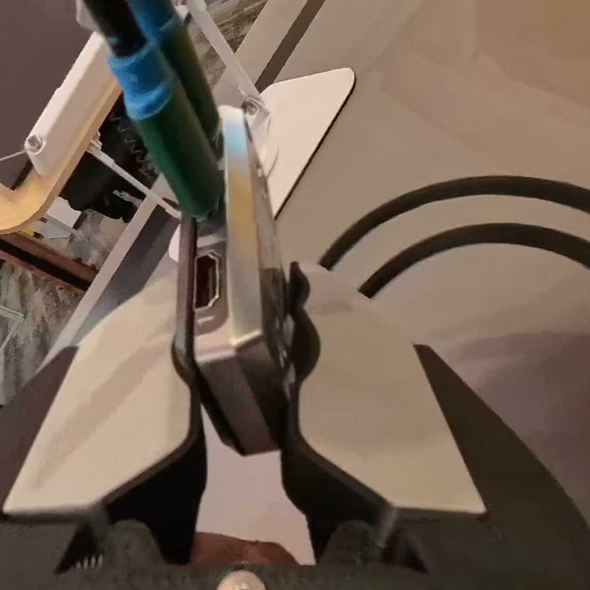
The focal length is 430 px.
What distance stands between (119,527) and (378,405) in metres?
0.047

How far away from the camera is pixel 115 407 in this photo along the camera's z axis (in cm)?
7.4

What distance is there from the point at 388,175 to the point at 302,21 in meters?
0.333

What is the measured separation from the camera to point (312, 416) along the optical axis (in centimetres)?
7.7

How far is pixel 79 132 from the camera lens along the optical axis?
29.6 cm

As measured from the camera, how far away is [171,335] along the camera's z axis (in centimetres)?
9.3

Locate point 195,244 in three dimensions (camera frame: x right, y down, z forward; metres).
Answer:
(-0.022, -0.011, 0.092)

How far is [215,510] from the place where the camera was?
26.6 cm

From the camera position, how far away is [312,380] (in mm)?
84

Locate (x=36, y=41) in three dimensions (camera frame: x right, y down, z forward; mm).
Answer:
(-190, -184, 295)

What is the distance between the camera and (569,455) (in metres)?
0.170

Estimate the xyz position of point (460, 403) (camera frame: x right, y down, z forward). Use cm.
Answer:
(2.9, 2.0, 8.2)

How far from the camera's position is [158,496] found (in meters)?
0.066

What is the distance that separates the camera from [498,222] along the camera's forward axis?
0.764ft

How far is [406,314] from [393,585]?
19.8cm
